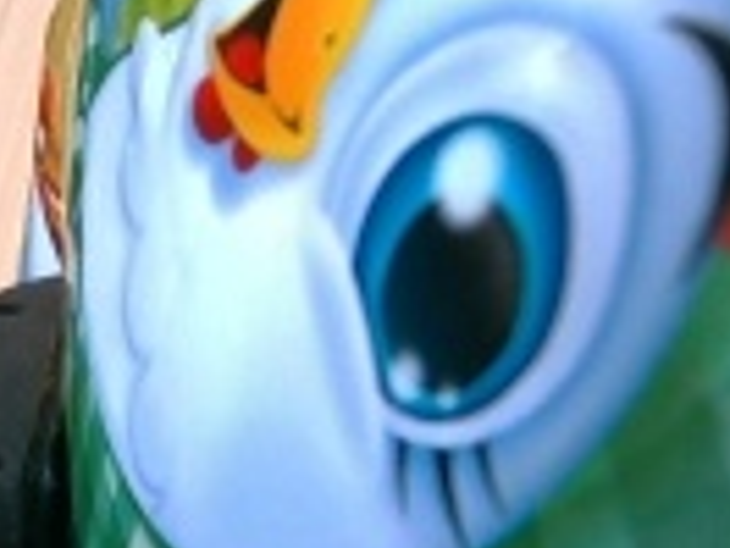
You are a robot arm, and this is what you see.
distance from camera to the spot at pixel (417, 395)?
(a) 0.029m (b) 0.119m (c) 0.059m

(c)

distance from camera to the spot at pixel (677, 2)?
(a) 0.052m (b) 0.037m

(a)

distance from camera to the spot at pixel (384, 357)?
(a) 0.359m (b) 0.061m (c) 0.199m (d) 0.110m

(b)

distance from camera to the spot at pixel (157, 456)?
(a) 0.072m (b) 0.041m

(a)

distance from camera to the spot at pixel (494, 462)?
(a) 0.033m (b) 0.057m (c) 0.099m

(b)

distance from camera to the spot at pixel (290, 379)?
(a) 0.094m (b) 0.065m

(b)

